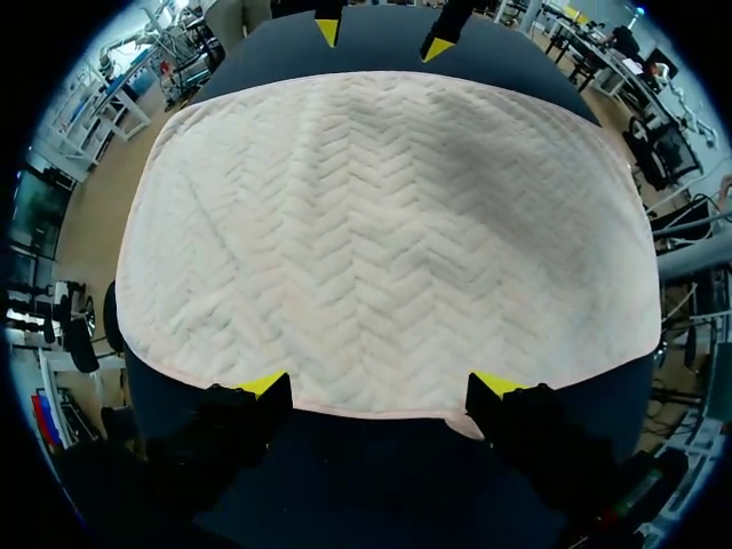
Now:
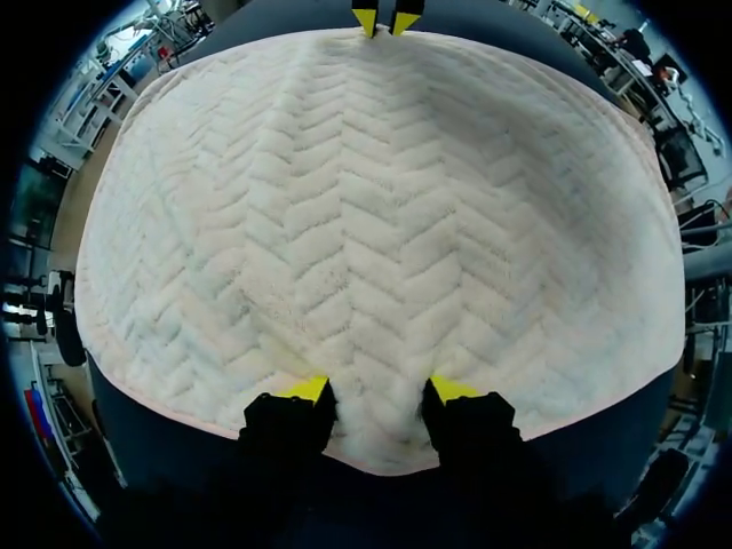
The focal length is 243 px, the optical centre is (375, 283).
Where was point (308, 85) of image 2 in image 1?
[320, 139]
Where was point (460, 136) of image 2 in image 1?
[432, 178]
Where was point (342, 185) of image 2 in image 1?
[350, 221]
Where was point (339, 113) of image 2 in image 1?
[345, 164]
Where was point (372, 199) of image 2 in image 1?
[370, 230]
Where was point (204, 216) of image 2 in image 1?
[250, 240]
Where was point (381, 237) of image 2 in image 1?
[376, 255]
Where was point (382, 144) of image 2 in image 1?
[376, 189]
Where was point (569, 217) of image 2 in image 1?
[520, 232]
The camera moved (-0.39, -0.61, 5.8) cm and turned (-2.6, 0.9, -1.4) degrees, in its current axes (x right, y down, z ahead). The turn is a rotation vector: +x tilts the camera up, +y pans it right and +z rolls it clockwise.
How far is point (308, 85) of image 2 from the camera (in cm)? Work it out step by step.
Match in image 1: (320, 139)
Lens distortion: too large to triangulate
Estimated depth ~ 11.5 cm
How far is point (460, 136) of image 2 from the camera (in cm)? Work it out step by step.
Match in image 1: (432, 178)
Lens distortion: too large to triangulate
Estimated depth ~ 11.4 cm
